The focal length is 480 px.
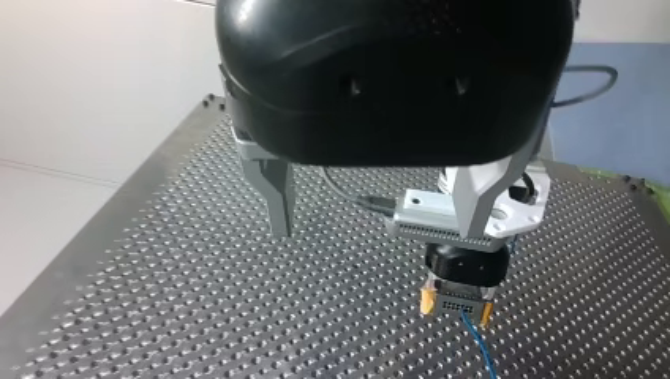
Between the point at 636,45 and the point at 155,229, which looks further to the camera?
the point at 636,45

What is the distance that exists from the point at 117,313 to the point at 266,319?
0.150m

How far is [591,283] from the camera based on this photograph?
0.628m

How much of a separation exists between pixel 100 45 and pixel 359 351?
4.191 ft

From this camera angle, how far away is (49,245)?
1470 millimetres

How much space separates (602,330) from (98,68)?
4.734 ft

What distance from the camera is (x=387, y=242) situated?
2.089 ft

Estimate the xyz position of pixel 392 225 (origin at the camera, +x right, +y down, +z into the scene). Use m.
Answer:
(0.037, 0.015, 0.342)

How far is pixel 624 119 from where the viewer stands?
3.353 ft

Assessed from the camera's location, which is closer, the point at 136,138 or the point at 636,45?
the point at 636,45

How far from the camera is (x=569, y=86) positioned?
43.33 inches

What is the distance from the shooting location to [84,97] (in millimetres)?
1494

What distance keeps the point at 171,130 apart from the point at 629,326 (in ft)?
4.407

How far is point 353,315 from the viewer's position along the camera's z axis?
53.1cm

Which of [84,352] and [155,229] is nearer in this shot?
[84,352]

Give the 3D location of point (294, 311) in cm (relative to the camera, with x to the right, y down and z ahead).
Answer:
(-5.0, 11.7, 52.4)

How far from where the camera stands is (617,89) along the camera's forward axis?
106.2 cm

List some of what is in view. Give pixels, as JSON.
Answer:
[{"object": "cable", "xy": [482, 349]}]
